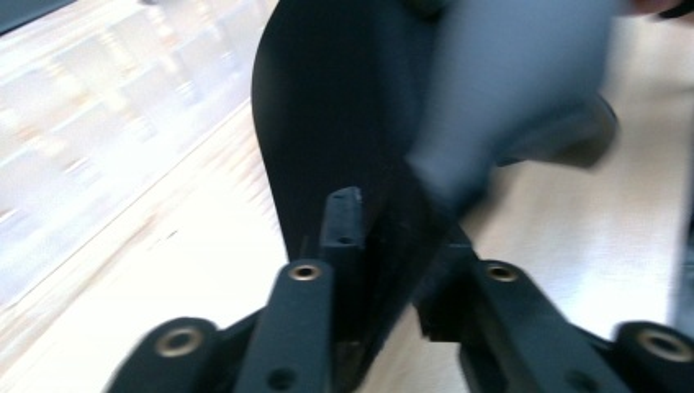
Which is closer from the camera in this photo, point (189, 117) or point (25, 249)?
point (25, 249)

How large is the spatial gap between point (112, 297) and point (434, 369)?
17.4 centimetres

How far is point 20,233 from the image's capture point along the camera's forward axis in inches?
7.10

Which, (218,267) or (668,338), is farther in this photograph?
(218,267)

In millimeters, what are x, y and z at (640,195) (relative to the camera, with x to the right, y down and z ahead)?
(177, -2, 211)

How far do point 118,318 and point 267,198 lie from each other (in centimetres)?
10.3

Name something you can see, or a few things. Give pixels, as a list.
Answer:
- thin black sheet (328,123)

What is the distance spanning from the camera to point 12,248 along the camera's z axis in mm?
179

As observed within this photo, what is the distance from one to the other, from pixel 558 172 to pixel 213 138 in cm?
23.9

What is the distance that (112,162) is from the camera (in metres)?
0.206

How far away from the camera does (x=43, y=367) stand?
173 mm

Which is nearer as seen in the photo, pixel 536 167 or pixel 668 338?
pixel 668 338

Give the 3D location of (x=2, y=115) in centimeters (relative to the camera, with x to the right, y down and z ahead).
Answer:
(-20.2, -4.9, 20.5)

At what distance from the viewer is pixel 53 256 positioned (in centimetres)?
20.0

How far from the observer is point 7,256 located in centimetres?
17.9

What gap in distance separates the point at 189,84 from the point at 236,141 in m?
0.049

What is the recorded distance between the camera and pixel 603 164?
227 millimetres

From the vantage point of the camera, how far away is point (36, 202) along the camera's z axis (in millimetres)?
181
